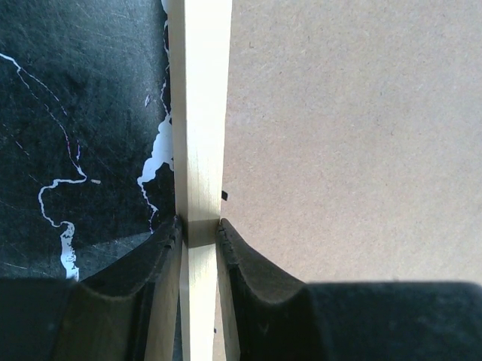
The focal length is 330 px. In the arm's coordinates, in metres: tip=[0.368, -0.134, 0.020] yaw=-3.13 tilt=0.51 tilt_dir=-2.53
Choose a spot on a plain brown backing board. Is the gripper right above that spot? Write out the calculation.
Plain brown backing board: at (376, 147)
Spot straight below the gripper: (197, 222)
Gap right in the picture ≈ 0.099 m
Gap up in the picture ≈ 0.020 m
Picture right, in the arm's axes = (cos(yaw), sin(yaw)) = (cos(-3.13), sin(-3.13)) = (-1.000, -0.012)
Picture up, in the arm's axes = (-sin(yaw), cos(yaw)) = (0.012, -1.000)
Move = gap right × picture right + gap up × picture up = 0.099 × (-1.000, -0.012) + 0.020 × (0.012, -1.000) = (-0.099, -0.021) m
Goal = tip + move = (0.368, -0.134) + (-0.099, -0.021) = (0.269, -0.155) m
Length of the move = √((-0.099)² + (-0.021)²) = 0.101 m
Lined up (within 0.02 m)? 0.101 ≥ 0.02, so no
